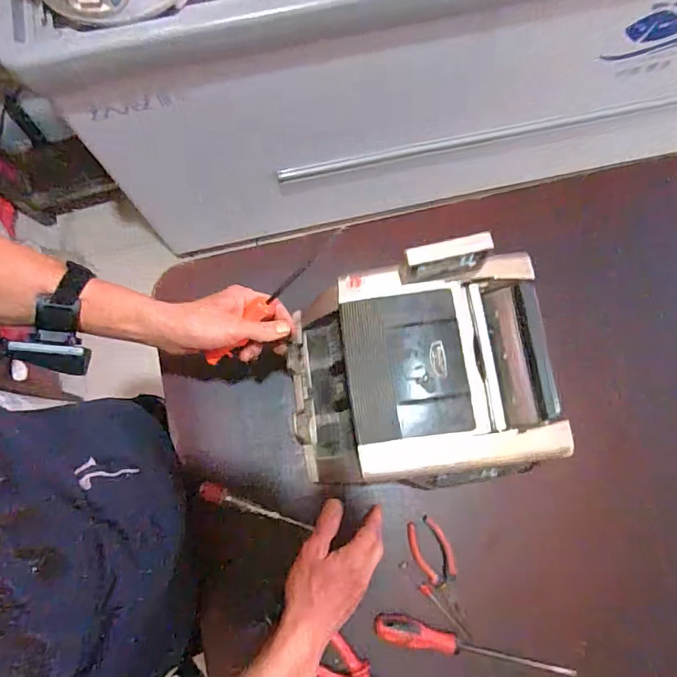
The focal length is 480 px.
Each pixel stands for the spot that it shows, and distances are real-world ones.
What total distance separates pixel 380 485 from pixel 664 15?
1052 mm

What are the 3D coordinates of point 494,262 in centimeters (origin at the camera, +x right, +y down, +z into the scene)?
(18.2, -8.9, 55.5)

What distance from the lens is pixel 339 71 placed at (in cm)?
95.6

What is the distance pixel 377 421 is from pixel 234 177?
2.633ft

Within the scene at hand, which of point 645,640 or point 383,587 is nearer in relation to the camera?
point 383,587

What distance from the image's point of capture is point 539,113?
1150mm

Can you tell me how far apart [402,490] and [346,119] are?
822mm

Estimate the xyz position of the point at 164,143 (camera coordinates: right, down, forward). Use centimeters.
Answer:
(-36.6, -41.2, 100.6)

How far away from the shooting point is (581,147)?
133.5 centimetres

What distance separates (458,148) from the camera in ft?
3.989

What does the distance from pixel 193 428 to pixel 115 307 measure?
249 millimetres

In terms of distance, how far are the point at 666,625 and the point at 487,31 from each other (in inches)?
41.29

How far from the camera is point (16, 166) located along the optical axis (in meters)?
1.313

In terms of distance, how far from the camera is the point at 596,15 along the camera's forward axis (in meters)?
0.899

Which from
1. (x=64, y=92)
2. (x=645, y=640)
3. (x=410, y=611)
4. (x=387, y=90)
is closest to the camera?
(x=410, y=611)

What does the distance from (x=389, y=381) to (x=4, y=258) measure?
0.388 metres

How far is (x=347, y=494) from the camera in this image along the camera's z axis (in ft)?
2.118

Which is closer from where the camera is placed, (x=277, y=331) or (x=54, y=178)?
(x=277, y=331)

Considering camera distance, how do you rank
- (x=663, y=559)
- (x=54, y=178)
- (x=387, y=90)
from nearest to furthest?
1. (x=663, y=559)
2. (x=387, y=90)
3. (x=54, y=178)

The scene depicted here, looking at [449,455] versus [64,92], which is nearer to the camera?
[449,455]

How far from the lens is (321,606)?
457mm

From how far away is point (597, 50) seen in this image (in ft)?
3.225

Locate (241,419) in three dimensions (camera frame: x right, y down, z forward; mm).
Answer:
(-138, 114, 674)
